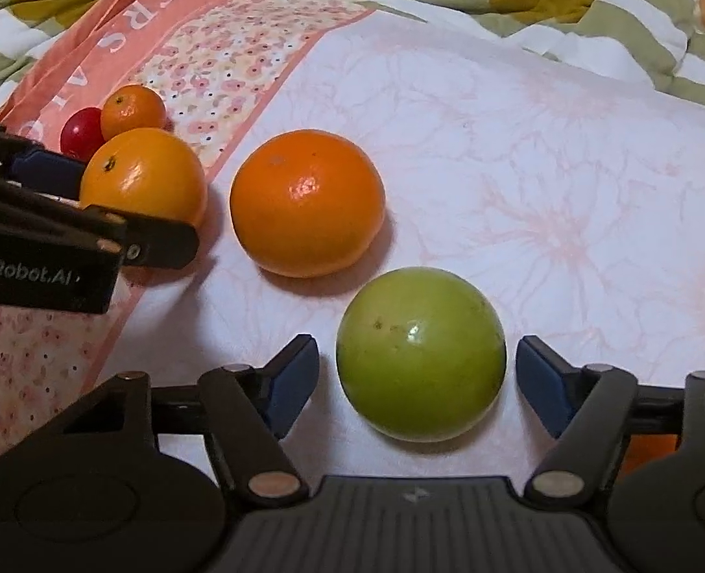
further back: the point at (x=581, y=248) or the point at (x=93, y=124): the point at (x=93, y=124)
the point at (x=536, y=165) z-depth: 0.201 metres
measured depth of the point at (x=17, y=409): 0.184 metres
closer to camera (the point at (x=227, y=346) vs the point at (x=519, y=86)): the point at (x=227, y=346)
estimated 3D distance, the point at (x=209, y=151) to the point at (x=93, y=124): 0.071 metres
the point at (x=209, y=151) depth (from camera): 0.230 metres
